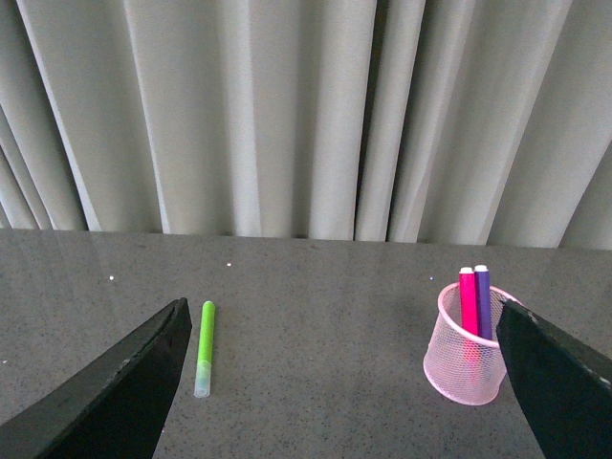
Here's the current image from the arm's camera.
- the cup at (x=468, y=361) up/down offset (gripper frame): 22.0 cm down
- the cup at (x=468, y=361) left or right of hand: right
- end effector to the cup at (x=468, y=361) axial: 17.9 cm
